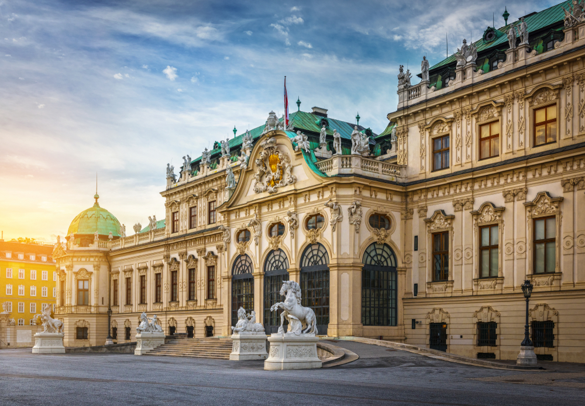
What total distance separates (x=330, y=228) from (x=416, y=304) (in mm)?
6008

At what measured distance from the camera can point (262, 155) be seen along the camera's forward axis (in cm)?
4019

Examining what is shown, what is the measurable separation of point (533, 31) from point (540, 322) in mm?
13423

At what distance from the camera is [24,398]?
45.9 feet

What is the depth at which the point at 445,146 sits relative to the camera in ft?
115

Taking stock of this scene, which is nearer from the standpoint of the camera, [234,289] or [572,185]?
[572,185]

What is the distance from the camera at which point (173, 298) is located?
54688 millimetres

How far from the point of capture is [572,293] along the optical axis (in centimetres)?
2838

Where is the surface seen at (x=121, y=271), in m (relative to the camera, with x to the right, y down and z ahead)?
(-15.72, 6.28, 62.50)

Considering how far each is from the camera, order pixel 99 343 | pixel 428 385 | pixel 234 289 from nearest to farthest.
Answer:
pixel 428 385
pixel 234 289
pixel 99 343

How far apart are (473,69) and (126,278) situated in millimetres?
39680

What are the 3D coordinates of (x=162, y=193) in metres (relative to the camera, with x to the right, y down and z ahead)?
(-10.94, -0.77, 57.25)

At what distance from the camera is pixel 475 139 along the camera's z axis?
3344 cm

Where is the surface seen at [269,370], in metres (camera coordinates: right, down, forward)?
(-0.77, 5.72, 23.14)

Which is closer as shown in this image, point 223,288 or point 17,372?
point 17,372

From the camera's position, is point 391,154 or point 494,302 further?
point 391,154

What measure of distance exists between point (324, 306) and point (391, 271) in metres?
4.02

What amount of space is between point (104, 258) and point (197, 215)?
16.1 m

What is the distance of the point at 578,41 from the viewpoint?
2903 centimetres

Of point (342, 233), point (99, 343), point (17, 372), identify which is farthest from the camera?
point (99, 343)

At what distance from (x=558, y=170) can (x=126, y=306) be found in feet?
139

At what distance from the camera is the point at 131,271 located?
61000mm

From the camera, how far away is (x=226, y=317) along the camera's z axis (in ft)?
139
